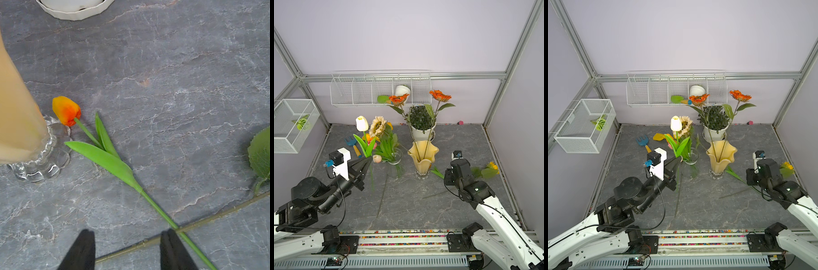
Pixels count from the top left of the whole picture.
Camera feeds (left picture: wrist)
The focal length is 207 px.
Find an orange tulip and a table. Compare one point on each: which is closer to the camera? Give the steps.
Orange tulip: pixel (66, 110), depth ≈ 27.9 cm
Table: pixel (212, 74), depth ≈ 32.1 cm
Comparison: 27.9 < 32.1
Answer: orange tulip
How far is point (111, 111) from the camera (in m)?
0.307
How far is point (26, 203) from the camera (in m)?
0.268
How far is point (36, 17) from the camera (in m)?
0.379
